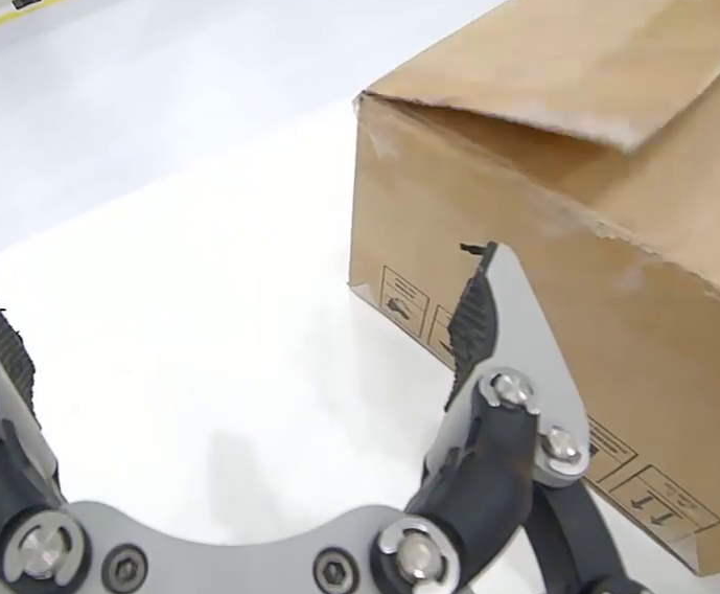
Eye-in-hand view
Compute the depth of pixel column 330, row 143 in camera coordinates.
The depth is 459 mm.

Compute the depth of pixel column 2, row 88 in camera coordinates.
The depth is 1577 mm.

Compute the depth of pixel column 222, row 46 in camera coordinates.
The depth is 1728 mm.

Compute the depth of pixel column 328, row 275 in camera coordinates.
The depth is 376 mm.

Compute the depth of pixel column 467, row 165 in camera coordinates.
The depth is 224 mm.

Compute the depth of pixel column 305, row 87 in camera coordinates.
The depth is 1592 mm.

